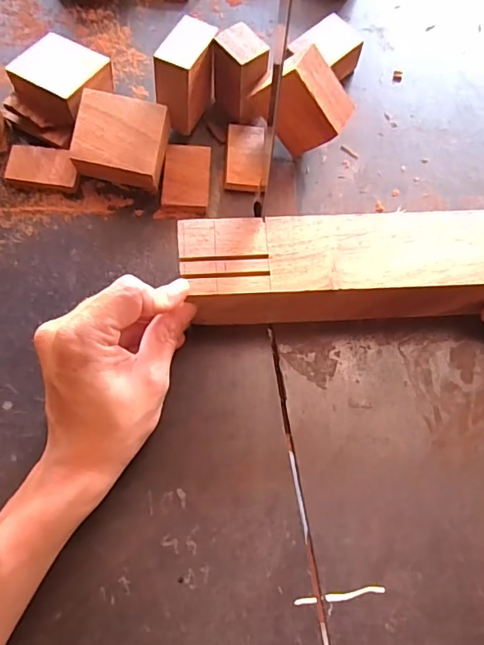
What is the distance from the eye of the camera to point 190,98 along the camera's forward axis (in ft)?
1.26

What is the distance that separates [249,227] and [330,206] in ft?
0.33

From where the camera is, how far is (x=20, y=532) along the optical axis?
253 mm

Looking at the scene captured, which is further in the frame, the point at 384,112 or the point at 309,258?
the point at 384,112

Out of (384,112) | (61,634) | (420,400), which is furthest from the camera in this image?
(384,112)

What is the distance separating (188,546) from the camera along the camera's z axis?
30.2 cm

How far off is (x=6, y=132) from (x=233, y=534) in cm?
36.2

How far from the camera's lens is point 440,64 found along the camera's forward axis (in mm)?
455

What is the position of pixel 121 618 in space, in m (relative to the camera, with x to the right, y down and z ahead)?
(-0.076, 0.187, 0.286)

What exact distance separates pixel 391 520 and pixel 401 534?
11mm

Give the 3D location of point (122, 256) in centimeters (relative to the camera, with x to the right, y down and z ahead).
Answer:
(-9.1, -4.8, 37.7)

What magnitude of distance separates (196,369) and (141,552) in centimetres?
12.8

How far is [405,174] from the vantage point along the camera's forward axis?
409 millimetres

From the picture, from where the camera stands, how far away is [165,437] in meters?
0.33

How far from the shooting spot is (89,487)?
0.877ft

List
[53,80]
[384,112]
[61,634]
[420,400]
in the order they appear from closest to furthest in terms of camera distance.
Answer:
[61,634] < [420,400] < [53,80] < [384,112]

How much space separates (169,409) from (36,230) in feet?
0.58

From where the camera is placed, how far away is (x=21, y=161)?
39.5cm

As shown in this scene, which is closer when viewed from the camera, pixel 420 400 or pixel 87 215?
pixel 420 400

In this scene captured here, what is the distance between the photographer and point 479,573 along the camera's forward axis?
0.30 metres

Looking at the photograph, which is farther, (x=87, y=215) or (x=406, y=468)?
(x=87, y=215)

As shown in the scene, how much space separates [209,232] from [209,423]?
0.421 feet

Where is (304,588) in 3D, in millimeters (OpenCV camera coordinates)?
(40, 173, 294)
